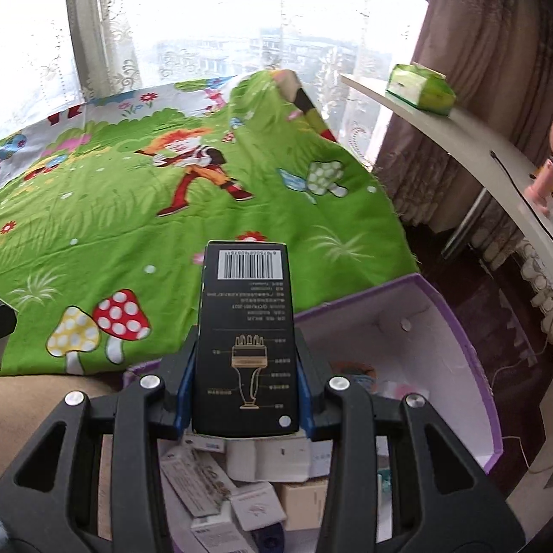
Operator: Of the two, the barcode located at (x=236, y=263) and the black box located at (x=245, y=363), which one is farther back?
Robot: The barcode
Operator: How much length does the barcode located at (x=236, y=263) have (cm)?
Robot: 2.7 cm
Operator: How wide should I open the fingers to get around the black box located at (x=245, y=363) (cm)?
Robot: 3.6 cm
